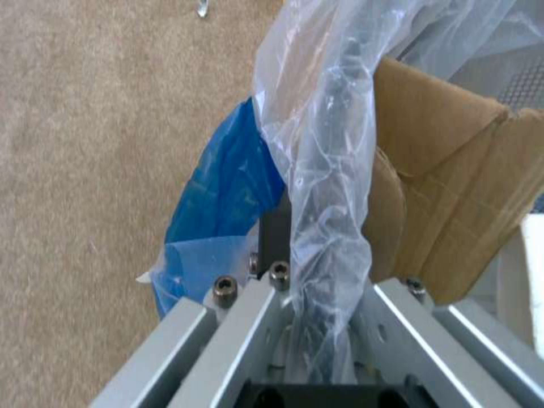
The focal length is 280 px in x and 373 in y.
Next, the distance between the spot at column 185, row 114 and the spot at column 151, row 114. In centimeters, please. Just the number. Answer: 5.4
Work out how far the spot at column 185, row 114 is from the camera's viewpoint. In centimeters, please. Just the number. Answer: 45.9
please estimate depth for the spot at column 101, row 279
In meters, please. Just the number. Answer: 0.364
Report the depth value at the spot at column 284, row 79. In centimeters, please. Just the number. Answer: 12.7
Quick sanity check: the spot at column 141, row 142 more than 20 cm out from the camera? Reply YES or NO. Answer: YES.
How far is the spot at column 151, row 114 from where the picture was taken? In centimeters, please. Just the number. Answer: 44.9
